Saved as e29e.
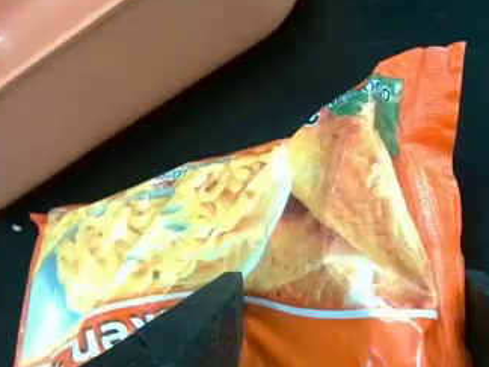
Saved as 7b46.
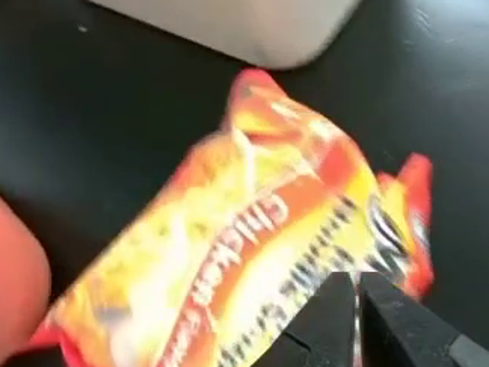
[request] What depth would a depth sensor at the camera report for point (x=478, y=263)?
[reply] 17.6 cm
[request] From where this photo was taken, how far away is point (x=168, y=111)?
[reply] 25.8 cm
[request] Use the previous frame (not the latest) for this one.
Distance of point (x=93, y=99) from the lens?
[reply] 17.4 cm
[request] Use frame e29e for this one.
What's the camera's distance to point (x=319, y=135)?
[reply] 11.1 cm
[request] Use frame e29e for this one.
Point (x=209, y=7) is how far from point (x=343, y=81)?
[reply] 4.7 cm
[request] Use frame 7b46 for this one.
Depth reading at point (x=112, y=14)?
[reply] 30.9 cm
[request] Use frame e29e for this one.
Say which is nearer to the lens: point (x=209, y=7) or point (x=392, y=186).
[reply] point (x=392, y=186)
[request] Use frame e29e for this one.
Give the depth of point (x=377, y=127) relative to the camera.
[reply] 10.4 cm
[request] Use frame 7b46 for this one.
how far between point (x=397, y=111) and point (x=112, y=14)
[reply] 18.3 cm
